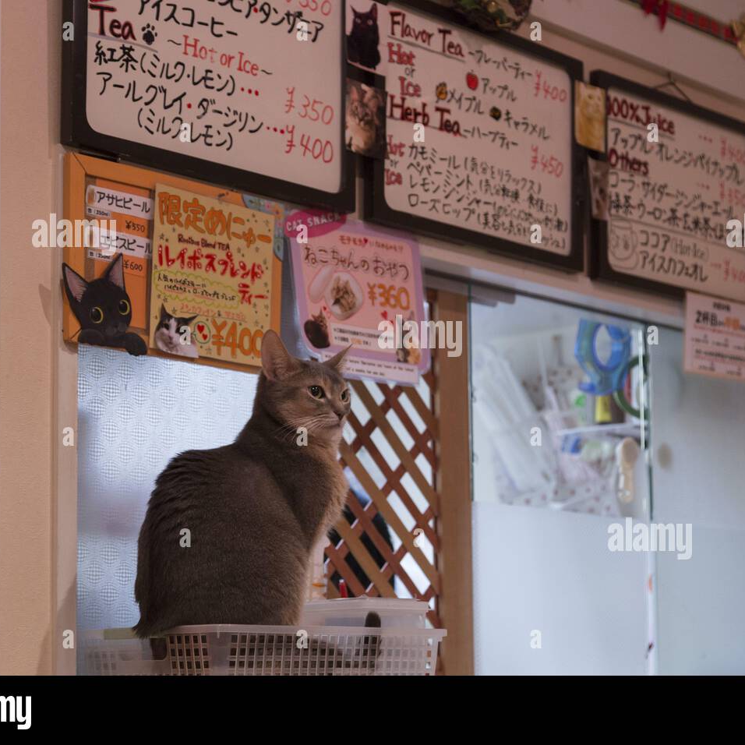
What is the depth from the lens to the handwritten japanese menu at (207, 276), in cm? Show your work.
Edge pixels: (214, 196), (214, 361)
Actual span across the line of sight ≈ 26.0 cm
Span in pixels = 361 - 196 = 165 px
Focal length ≈ 1240 px
Distance from the camera = focal length · actual span / span in pixels = 1240 · 26.0 / 165 = 195.4 cm
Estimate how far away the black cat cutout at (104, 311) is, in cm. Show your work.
Edge pixels: (116, 254), (144, 355)
Actual span across the line of sight ≈ 15.3 cm
Span in pixels = √((144 - 116)² + (355 - 254)²) = 105 px
Distance from the camera = focal length · actual span / span in pixels = 1240 · 15.3 / 105 = 180.7 cm
